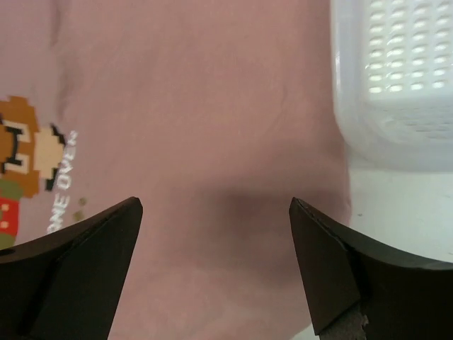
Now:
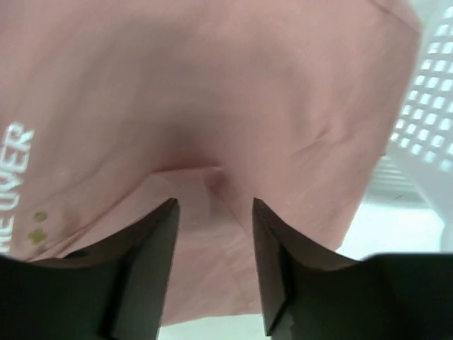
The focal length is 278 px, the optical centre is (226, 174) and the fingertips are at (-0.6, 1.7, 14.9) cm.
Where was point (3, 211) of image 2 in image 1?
[62, 190]
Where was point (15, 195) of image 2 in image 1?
[69, 178]
